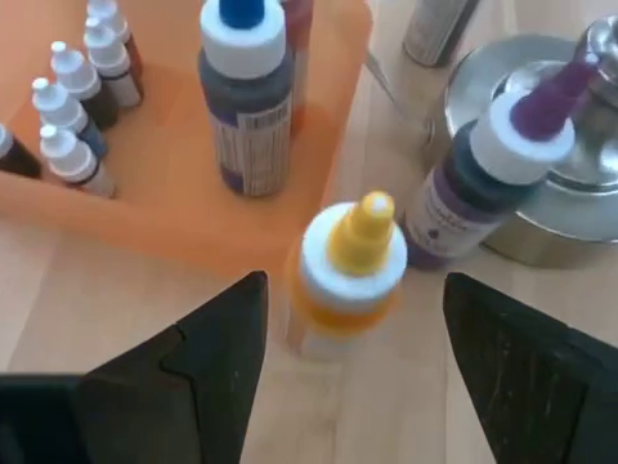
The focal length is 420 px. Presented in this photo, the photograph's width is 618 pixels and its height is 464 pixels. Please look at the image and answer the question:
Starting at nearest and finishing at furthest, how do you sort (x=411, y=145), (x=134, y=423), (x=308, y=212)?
(x=134, y=423), (x=308, y=212), (x=411, y=145)

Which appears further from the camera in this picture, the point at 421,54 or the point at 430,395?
the point at 421,54

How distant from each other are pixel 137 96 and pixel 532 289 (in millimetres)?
227

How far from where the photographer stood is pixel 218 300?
0.091 metres

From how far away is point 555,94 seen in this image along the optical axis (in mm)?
111

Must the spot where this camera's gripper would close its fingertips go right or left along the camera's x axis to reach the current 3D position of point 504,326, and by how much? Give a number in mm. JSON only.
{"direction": "right", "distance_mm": 24}

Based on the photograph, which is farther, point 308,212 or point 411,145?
point 411,145

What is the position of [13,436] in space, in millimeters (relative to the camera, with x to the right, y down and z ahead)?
(-26, 18, 36)

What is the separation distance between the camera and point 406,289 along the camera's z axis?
20.3 centimetres

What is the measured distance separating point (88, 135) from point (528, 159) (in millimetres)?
184

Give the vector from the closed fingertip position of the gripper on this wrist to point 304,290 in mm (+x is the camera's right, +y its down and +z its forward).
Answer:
(-13, -3, 1)

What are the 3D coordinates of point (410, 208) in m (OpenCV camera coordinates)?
(0.046, -0.011, 0.190)

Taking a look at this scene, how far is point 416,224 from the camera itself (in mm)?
183

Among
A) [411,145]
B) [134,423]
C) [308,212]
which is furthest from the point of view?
[411,145]

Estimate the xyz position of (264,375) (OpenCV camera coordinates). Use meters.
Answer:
(-0.019, 0.062, 0.181)

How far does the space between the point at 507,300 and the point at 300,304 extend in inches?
2.10

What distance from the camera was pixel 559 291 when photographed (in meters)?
0.207

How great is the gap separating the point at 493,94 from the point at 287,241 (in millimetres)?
128

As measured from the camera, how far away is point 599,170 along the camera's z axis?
0.186m

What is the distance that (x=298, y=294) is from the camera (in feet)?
0.381

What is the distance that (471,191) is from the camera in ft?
0.467

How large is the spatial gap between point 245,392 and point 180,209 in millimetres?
131

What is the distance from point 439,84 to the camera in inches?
10.06

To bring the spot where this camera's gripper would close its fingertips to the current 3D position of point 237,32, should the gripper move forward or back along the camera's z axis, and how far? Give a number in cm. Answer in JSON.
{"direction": "forward", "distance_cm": 2.2}

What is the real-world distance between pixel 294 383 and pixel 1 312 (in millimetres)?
132

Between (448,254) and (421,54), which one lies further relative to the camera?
(421,54)

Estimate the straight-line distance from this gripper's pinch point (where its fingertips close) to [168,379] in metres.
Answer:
0.059
